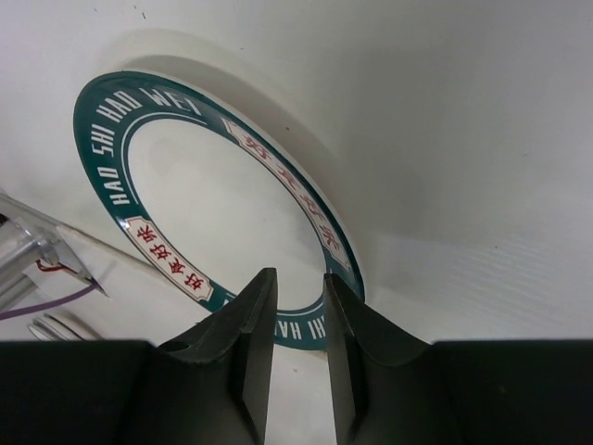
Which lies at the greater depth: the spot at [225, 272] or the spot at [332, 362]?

The spot at [225, 272]

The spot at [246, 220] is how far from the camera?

About 7.5 inches

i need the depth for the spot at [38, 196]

About 13.9 inches

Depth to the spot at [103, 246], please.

About 13.8 inches

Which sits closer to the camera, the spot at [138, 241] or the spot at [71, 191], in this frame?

The spot at [138, 241]

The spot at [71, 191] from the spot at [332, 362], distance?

About 11.2 inches

